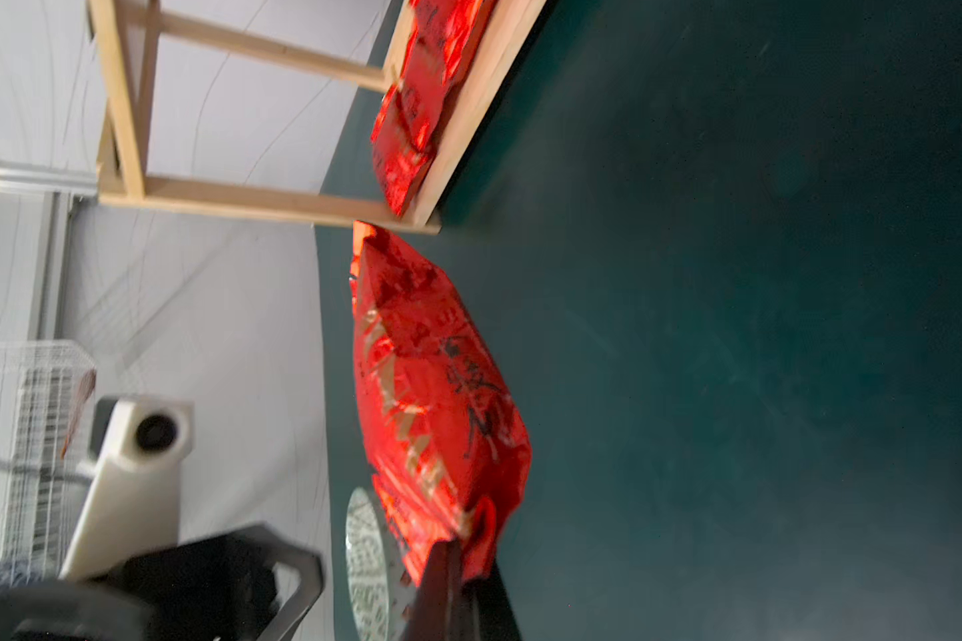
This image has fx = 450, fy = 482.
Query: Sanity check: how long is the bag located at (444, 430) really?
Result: Approximately 3.2 inches.
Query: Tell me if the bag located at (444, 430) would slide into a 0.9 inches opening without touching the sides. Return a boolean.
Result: False
